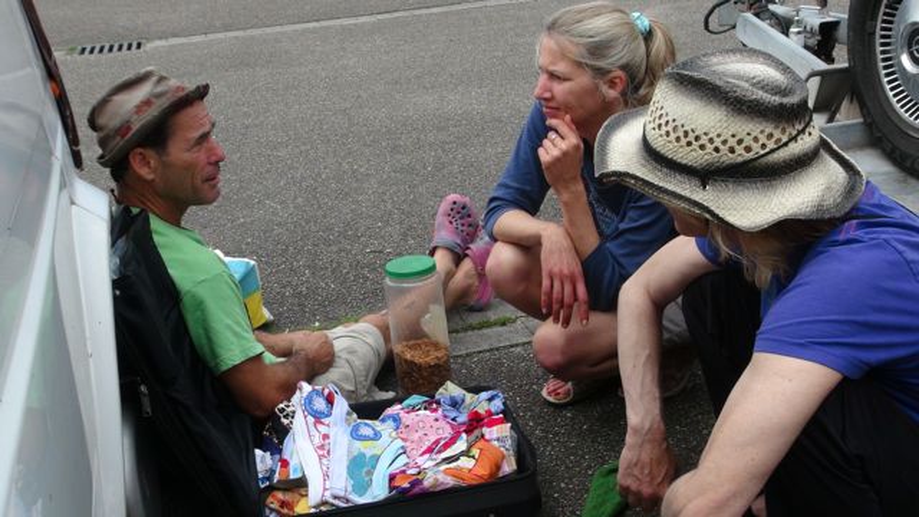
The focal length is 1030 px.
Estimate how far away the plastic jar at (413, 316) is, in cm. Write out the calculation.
Edges: (410, 255), (425, 395)
True span ≈ 40.0 cm
Span in the image = √((425 − 410)² + (395 − 255)²) = 141 px
Depth = focal length × true span / span in the image = 1030 × 40.0 / 141 = 292.2 cm
